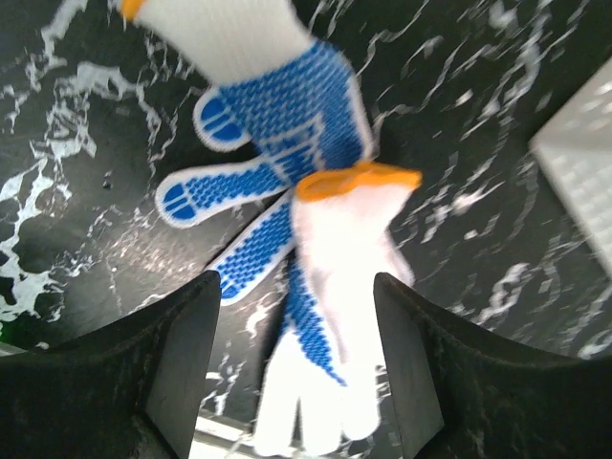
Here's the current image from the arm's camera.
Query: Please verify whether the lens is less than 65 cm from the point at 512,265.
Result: Yes
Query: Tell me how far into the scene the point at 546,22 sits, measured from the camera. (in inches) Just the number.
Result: 8.7
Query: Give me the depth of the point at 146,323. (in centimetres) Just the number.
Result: 9.1
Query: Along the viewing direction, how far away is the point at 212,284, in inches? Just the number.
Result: 5.4
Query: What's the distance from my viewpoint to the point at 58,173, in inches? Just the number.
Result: 7.2
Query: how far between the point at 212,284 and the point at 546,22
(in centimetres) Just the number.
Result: 24.4
